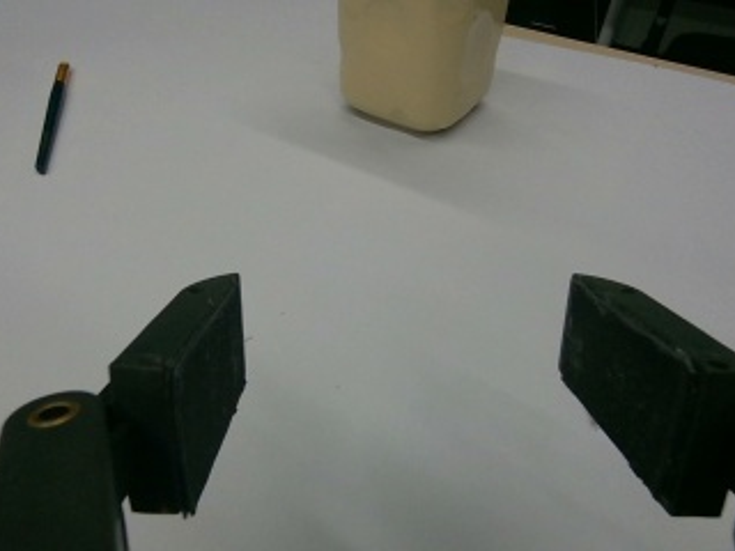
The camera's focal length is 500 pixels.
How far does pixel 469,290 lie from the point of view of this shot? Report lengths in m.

0.221 m

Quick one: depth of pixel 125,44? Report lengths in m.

0.406 m

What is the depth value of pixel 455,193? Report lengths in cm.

27.2 cm

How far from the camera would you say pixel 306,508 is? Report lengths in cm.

15.3 cm

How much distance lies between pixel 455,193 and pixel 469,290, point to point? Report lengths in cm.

7.2 cm

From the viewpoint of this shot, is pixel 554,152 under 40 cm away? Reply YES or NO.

YES

